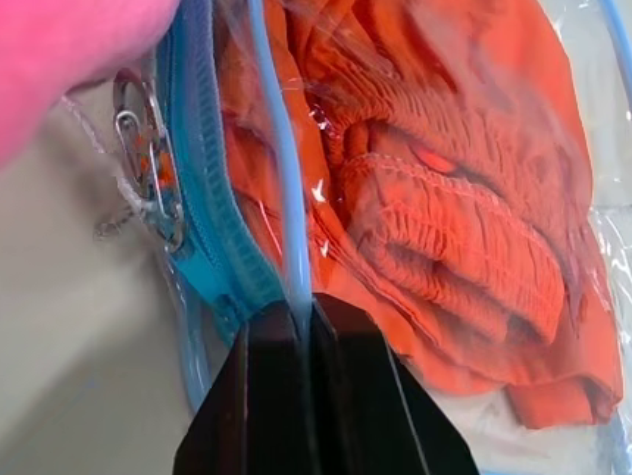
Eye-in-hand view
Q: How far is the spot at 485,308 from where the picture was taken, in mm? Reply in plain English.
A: I'd estimate 146 mm.
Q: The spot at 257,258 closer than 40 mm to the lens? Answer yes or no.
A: no
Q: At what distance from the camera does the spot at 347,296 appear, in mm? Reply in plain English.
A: The spot at 347,296 sits about 123 mm away.
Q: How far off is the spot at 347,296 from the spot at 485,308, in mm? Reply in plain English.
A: The distance is about 43 mm.
